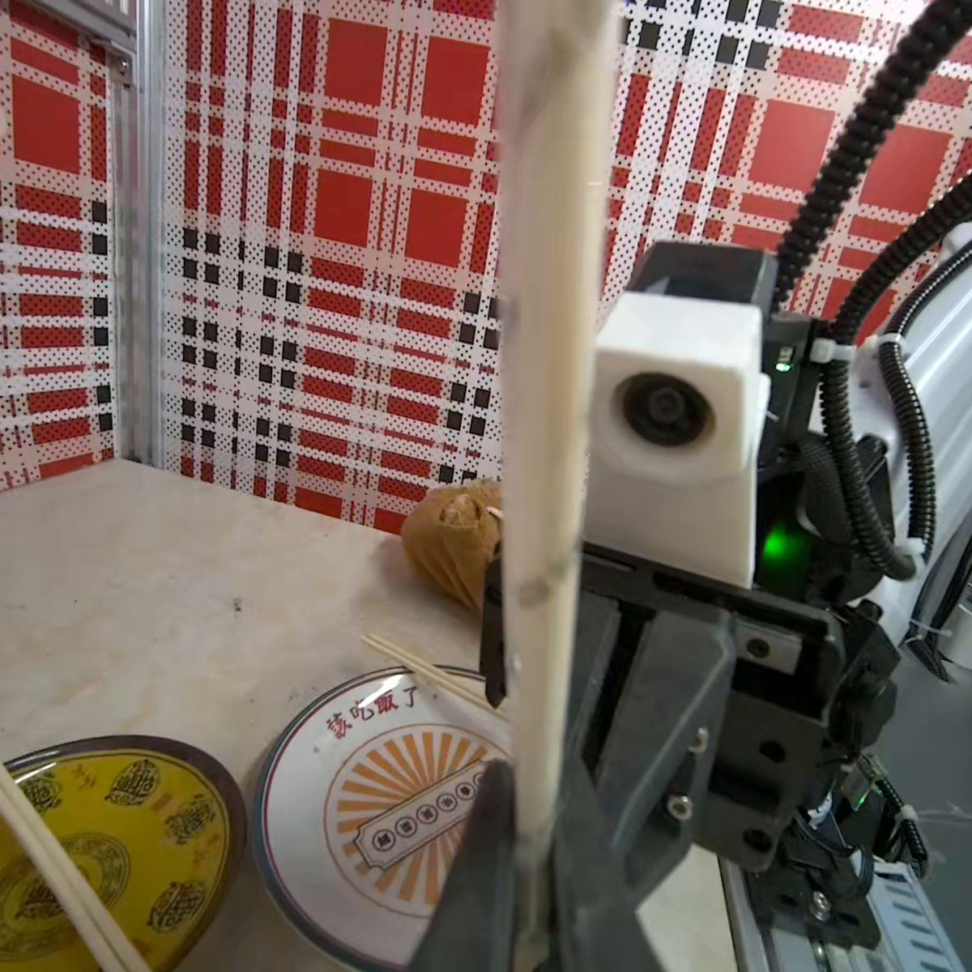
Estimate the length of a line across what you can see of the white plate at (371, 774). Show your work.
Physical size ≈ 16.4 cm
Opposite edges: (302, 933), (423, 684)
Size in the image = √((423 - 302)² + (933 - 684)²) = 277 px
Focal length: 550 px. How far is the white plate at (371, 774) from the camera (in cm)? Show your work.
Distance = focal length · physical size / size in the image = 550 · 16.4 / 277 = 32.6 cm
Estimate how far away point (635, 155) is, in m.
0.583
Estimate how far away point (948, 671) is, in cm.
61.5
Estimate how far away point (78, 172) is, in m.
0.598
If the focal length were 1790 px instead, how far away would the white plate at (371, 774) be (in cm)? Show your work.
Distance = focal length · physical size / size in the image = 1790 · 16.4 / 277 = 106.0 cm
